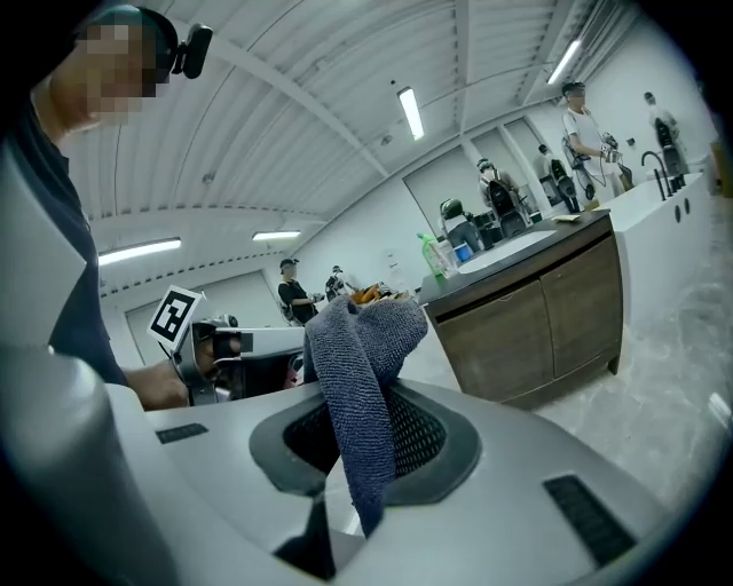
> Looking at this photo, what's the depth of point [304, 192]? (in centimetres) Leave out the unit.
288.0
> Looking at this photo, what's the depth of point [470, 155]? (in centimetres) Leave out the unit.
282.0
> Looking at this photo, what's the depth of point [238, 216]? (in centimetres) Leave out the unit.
224.6
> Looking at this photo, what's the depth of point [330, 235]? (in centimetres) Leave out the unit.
444.3
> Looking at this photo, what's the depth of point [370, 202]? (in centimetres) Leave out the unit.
389.2
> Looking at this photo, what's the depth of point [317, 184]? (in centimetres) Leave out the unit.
285.6
